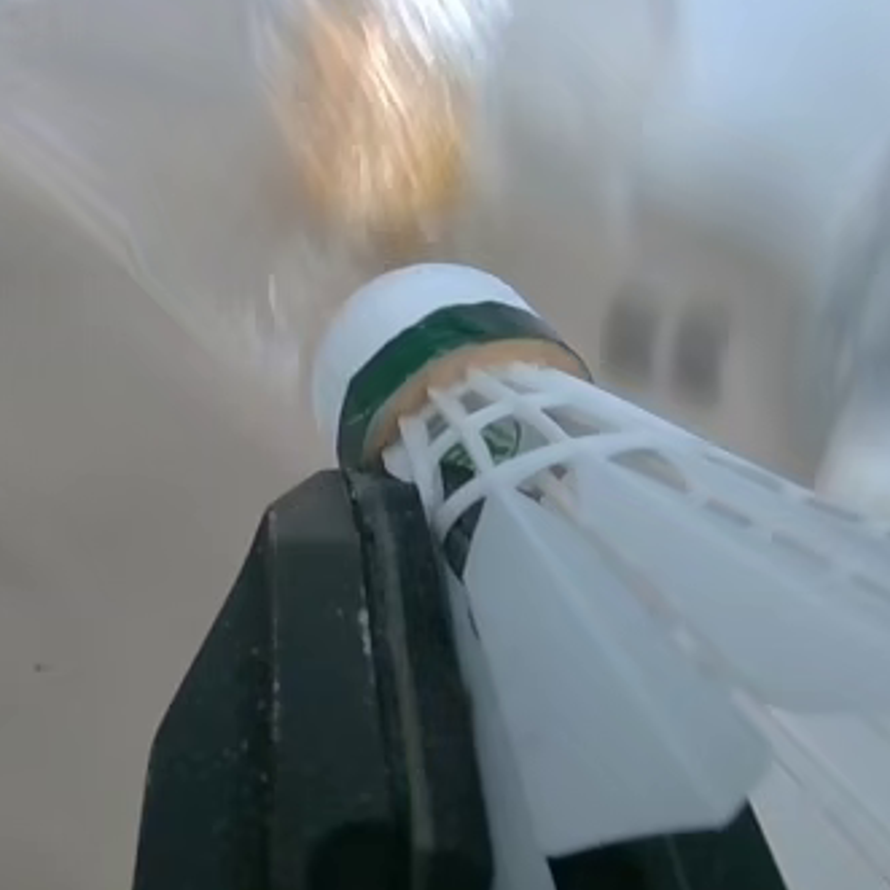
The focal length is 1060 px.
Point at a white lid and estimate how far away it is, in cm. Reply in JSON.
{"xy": [401, 297], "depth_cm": 10.5}
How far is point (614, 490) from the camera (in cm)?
7.6
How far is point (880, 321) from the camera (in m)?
0.392
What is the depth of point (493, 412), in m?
0.084
